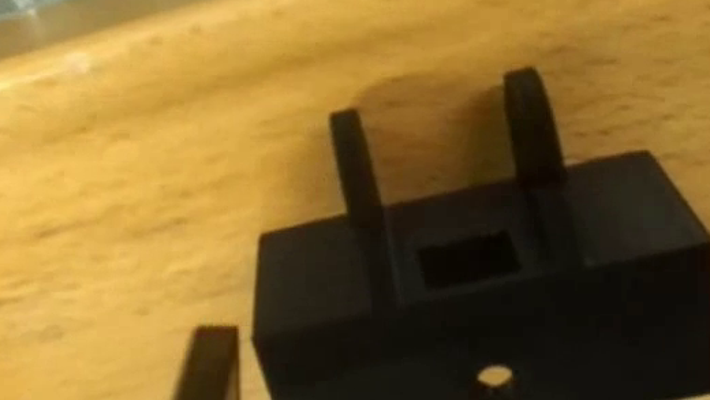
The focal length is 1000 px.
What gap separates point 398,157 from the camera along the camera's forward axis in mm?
188

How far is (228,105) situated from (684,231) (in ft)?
0.266

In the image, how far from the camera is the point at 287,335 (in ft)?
0.512

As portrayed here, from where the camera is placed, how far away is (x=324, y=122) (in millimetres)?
184

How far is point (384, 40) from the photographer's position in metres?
0.178

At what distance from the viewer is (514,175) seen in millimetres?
192

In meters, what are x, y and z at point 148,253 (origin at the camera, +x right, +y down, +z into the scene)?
(-0.041, 0.011, 0.195)

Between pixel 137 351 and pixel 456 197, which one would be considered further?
pixel 137 351

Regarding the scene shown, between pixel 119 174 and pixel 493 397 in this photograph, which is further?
pixel 119 174

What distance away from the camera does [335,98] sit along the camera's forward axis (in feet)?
0.598

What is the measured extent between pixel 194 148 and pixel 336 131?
29 millimetres

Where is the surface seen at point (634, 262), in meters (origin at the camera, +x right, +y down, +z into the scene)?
(0.042, 0.010, 0.153)

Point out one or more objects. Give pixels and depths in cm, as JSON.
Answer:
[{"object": "black two-lugged bracket", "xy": [488, 314], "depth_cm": 15.6}]

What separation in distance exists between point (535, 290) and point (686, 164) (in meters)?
0.056

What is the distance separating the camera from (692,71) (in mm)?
183

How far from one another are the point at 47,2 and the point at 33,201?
4.8 cm

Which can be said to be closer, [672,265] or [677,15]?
[672,265]

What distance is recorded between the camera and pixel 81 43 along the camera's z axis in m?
0.178
